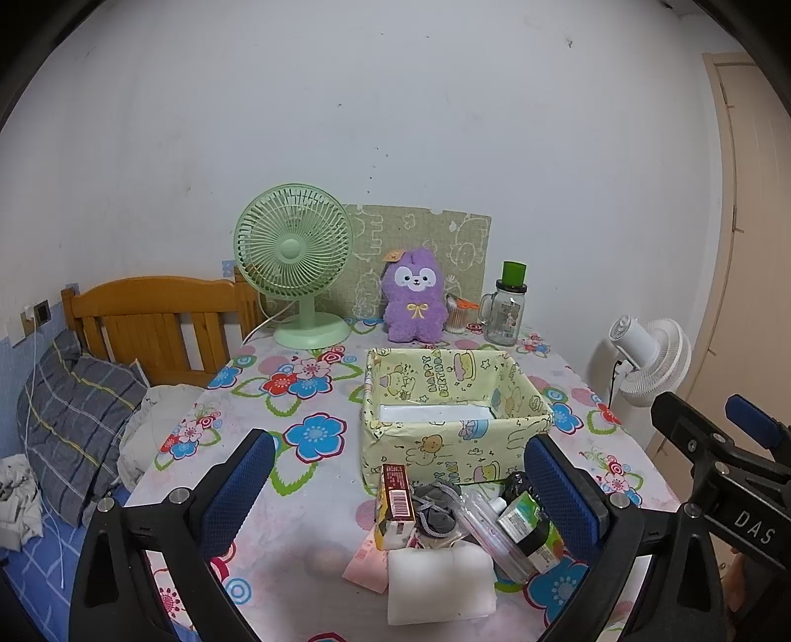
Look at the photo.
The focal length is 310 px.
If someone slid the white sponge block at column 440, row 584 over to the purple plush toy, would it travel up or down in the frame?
Up
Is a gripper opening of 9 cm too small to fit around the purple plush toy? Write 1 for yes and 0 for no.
1
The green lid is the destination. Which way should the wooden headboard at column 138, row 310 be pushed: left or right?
Right
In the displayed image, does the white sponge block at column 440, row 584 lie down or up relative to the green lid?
Down
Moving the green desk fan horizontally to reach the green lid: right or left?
Right
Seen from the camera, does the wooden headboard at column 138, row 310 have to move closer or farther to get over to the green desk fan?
Closer
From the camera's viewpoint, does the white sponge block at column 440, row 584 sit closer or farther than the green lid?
Closer
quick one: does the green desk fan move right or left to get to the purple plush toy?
Right
